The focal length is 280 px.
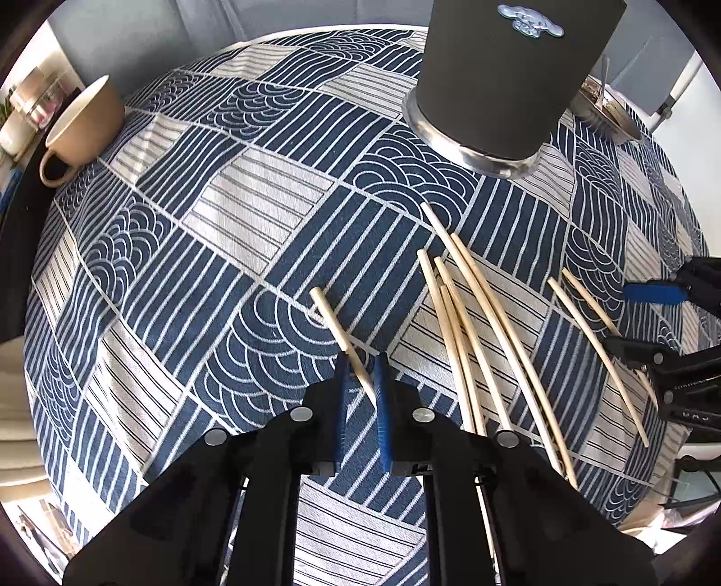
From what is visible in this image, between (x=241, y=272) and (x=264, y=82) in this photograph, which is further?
(x=264, y=82)

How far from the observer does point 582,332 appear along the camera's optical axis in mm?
137

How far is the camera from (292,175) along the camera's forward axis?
15.8 cm

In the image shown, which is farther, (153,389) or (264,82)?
(264,82)

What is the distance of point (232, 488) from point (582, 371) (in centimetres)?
19.2

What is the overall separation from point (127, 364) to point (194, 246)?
0.282 feet

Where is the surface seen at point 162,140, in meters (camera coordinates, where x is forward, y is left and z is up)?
(0.170, 0.173, 0.135)

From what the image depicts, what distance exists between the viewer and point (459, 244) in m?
0.145

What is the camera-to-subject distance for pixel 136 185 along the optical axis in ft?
0.512

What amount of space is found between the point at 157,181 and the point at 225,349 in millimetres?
144

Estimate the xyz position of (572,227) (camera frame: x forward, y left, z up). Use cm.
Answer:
(15.8, -15.9, 4.9)

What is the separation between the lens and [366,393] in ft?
0.414

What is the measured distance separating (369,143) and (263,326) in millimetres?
133

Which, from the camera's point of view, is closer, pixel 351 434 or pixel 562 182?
pixel 351 434

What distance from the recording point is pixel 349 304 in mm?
138

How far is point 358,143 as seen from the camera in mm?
166

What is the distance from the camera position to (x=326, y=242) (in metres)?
0.146
